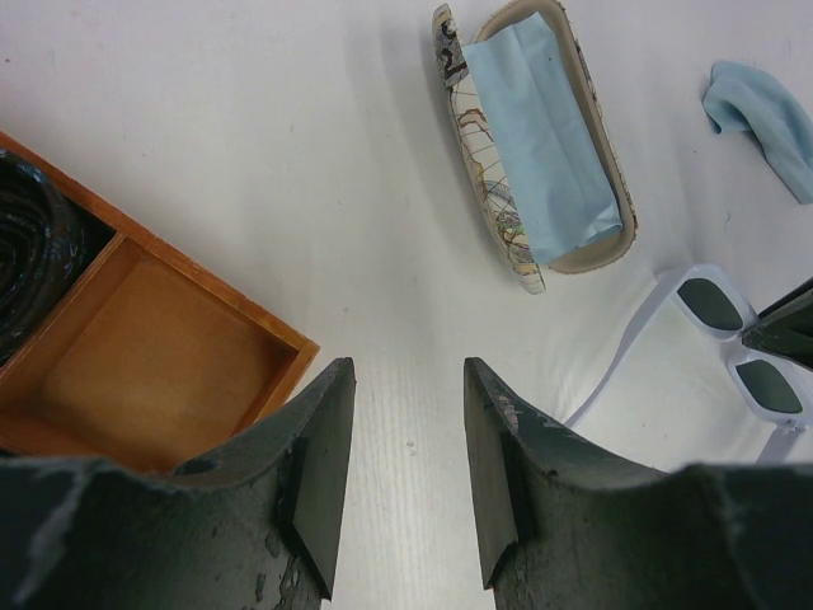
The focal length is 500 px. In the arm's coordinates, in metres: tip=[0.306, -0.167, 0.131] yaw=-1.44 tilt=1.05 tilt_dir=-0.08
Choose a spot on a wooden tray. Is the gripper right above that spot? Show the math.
Wooden tray: at (154, 361)
Spot straight below the gripper: (329, 369)
Error right in the picture ≈ -0.083 m
Error up in the picture ≈ 0.004 m
Picture right, in the arm's axes = (cos(yaw), sin(yaw)) = (cos(-1.44), sin(-1.44)) = (0.130, -0.991)
Picture up, in the arm's axes = (-sin(yaw), cos(yaw)) = (0.991, 0.130)
Move = error right × picture right + error up × picture up = -0.083 × (0.130, -0.991) + 0.004 × (0.991, 0.130) = (-0.007, 0.083) m
Target = tip + move = (0.306, -0.167) + (-0.007, 0.083) = (0.299, -0.084) m
Distance to move = √((-0.007)² + 0.083²) = 0.083 m
Lined up (within 0.02 m)? 0.083 ≥ 0.02, so no
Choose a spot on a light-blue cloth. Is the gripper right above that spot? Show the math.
Light-blue cloth: at (557, 181)
Spot straight below the gripper: (329, 369)
Error right in the picture ≈ 0.126 m
Error up in the picture ≈ 0.109 m
Picture right, in the arm's axes = (cos(yaw), sin(yaw)) = (cos(-1.44), sin(-1.44)) = (0.130, -0.991)
Picture up, in the arm's axes = (-sin(yaw), cos(yaw)) = (0.991, 0.130)
Move = error right × picture right + error up × picture up = 0.126 × (0.130, -0.991) + 0.109 × (0.991, 0.130) = (0.124, -0.111) m
Target = tip + move = (0.306, -0.167) + (0.124, -0.111) = (0.430, -0.278) m
Distance to move = √(0.124² + (-0.111)²) = 0.166 m
Lined up (within 0.02 m)? 0.166 ≥ 0.02, so no
